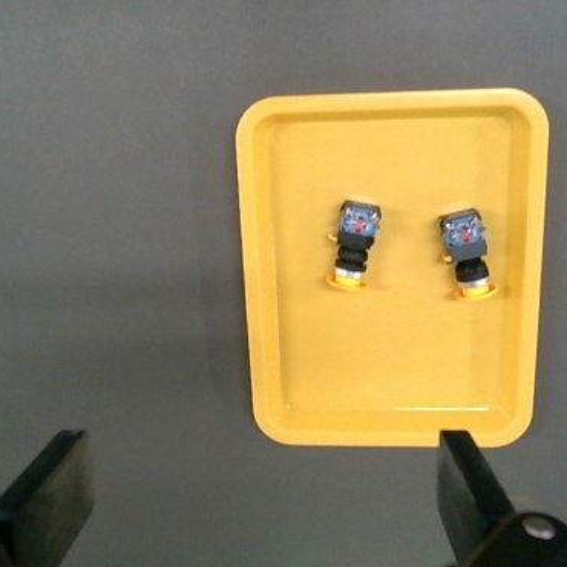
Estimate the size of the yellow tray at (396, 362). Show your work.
Real span: about 33.1 cm
Edge pixels: (391, 94), (399, 445)
Apparent span = sqrt((399 - 391)^2 + (445 - 94)^2) = 351 px
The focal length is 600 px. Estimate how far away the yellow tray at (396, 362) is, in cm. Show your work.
Depth = focal length * real span / apparent span = 600 * 33.1 / 351 = 56.6 cm
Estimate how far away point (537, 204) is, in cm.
50.9
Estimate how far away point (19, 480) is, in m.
0.124
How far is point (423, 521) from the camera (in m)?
0.624
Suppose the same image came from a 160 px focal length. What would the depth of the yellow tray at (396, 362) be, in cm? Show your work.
Depth = focal length * real span / apparent span = 160 * 33.1 / 351 = 15.1 cm
